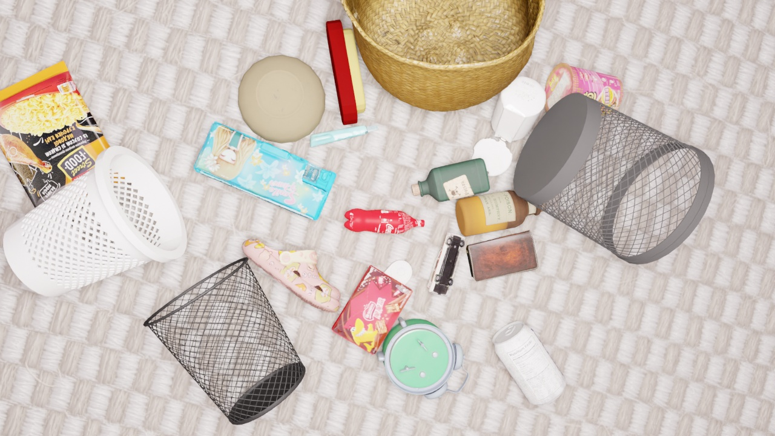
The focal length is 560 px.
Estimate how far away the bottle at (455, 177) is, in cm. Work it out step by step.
Endpoints: (412, 191), (488, 173)
Real size ≈ 13.7 cm
Apparent size = √((488 − 412)² + (191 − 173)²) = 78 px
Depth = focal length × real size / apparent size = 560 × 13.7 / 78 = 98.4 cm
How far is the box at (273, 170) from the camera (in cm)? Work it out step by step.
Endpoints: (202, 145), (327, 197)
Real size ≈ 23.3 cm
Apparent size = √((327 − 202)² + (197 − 145)²) = 135 px
Depth = focal length × real size / apparent size = 560 × 23.3 / 135 = 96.7 cm
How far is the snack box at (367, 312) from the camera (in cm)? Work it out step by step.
Endpoints: (402, 261), (352, 343)
Real size ≈ 16.9 cm
Apparent size = √((402 − 352)² + (343 − 261)²) = 96 px
Depth = focal length × real size / apparent size = 560 × 16.9 / 96 = 98.6 cm
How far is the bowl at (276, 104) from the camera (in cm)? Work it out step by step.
Endpoints: (282, 54), (281, 143)
Real size ≈ 15.1 cm
Apparent size = √((282 − 281)² + (143 − 54)²) = 89 px
Depth = focal length × real size / apparent size = 560 × 15.1 / 89 = 95.0 cm
